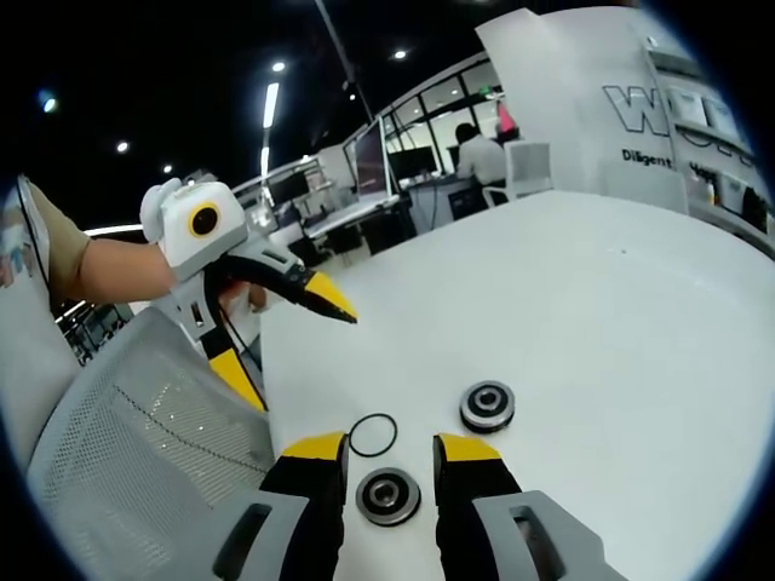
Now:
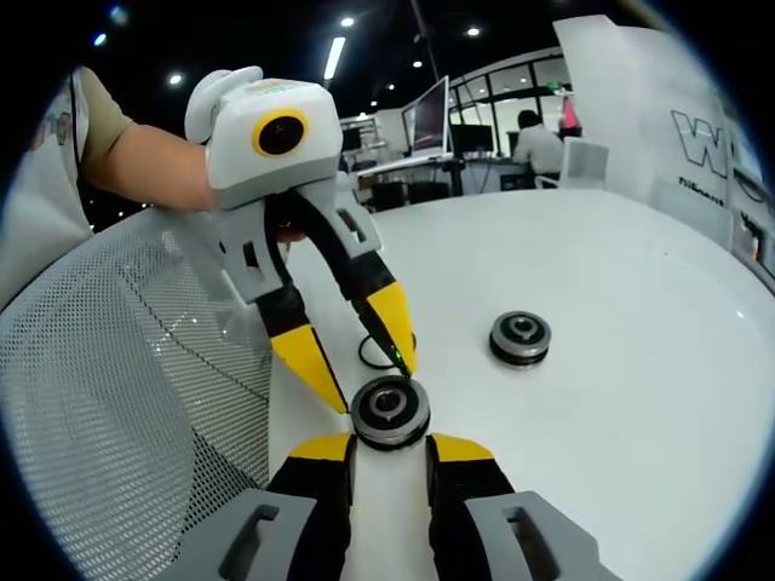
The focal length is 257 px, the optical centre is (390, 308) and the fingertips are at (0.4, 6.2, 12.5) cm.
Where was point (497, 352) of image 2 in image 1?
[469, 426]
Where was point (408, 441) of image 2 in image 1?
[405, 519]
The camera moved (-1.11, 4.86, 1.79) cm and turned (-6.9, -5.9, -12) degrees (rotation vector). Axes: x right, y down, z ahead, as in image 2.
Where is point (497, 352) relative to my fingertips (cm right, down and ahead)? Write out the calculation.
In image 1: (469, 426)
Lens distortion: too large to triangulate
Estimated depth ≈ 15.5 cm
Right of the camera ≈ 7.0 cm
Down from the camera ≈ 2.9 cm
From the fingertips = (right, down, depth) - fingertips = (7.0, 2.9, 15.5) - (0.4, 6.2, 12.5) = (6.6, -3.3, 3.0) cm
Would the fingertips close on that exact spot? no
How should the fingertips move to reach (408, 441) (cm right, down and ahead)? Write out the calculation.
In image 1: (405, 519)
Lens distortion: too large to triangulate
Estimated depth ≈ 11.6 cm
Right of the camera ≈ 0.9 cm
Down from the camera ≈ 6.6 cm
From the fingertips = (right, down, depth) - fingertips = (0.9, 6.6, 11.6) - (0.4, 6.2, 12.5) = (0.5, 0.4, -0.9) cm
Would the fingertips close on that exact spot? yes
